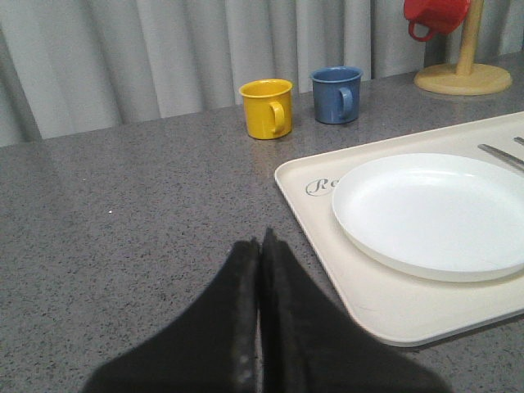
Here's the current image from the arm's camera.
Would the slim shiny metal handle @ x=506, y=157 sit on the right once the photo is rotated through 180 degrees? Answer: no
To push the slim shiny metal handle aside, should the gripper travel along the right or left part of the frame? Answer: right
Pushing a blind up over this picture from the bottom, which disappears first: the yellow mug or the slim shiny metal handle? Answer: the slim shiny metal handle
